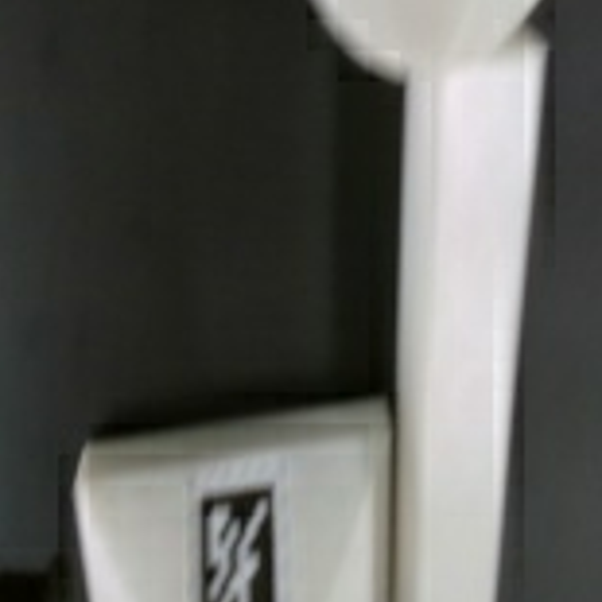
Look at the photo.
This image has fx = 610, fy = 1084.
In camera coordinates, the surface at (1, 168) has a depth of 151 mm.
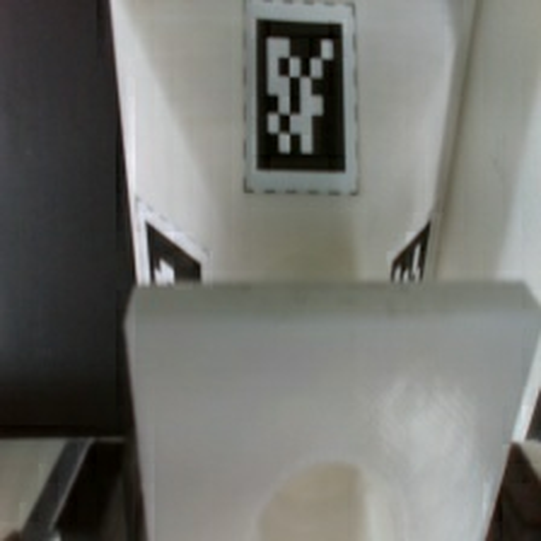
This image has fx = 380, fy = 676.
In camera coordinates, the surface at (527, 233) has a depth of 85 mm.
